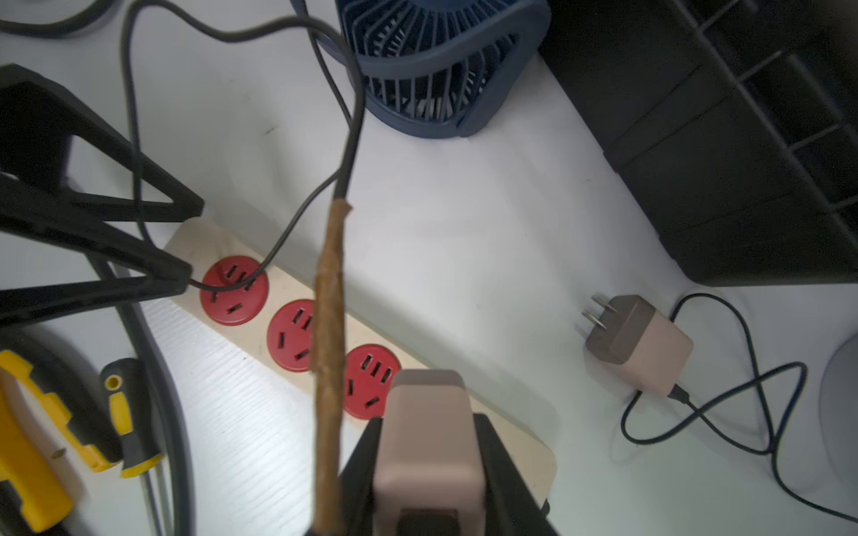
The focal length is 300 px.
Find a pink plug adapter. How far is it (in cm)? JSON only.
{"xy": [636, 341], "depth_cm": 18.5}
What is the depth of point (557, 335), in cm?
21.1
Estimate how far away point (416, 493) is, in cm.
6.7
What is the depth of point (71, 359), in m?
0.186
